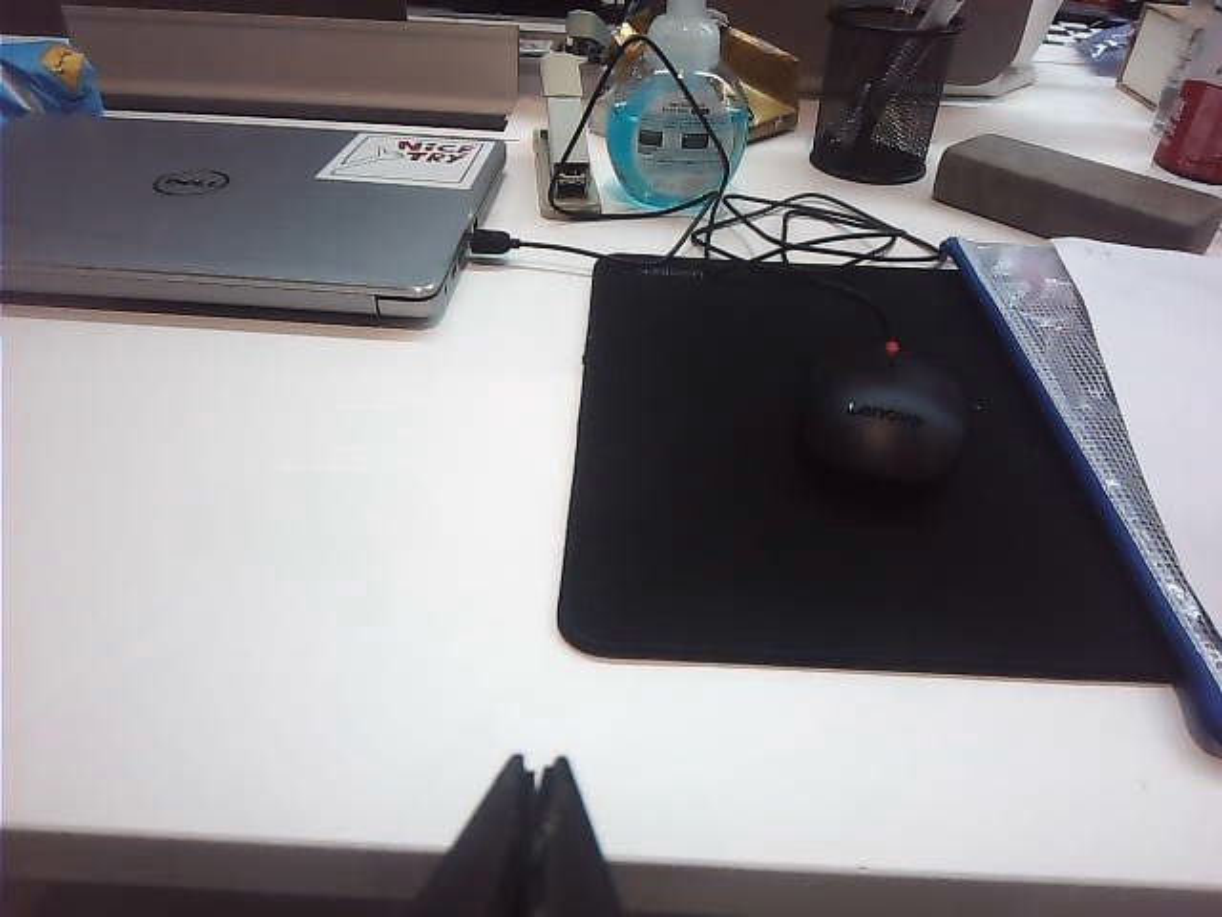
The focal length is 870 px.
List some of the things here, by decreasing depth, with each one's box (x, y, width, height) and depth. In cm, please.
1. blue plastic wrapper: [1077, 23, 57, 53], 93.9 cm
2. blue plastic wrapper: [0, 40, 105, 84], 59.1 cm
3. black mesh pen holder: [810, 4, 154, 179], 58.6 cm
4. white paper: [315, 134, 180, 55], 54.3 cm
5. gray whiteboard eraser: [934, 134, 288, 118], 53.4 cm
6. blue hand sanitizer bottle: [605, 0, 145, 208], 53.1 cm
7. gray Dell laptop: [0, 115, 504, 210], 45.9 cm
8. blue binder: [945, 239, 277, 516], 42.2 cm
9. white paper: [1056, 239, 166, 386], 41.6 cm
10. black computer mouse: [800, 342, 168, 141], 32.1 cm
11. black mouse pad: [559, 260, 615, 420], 30.8 cm

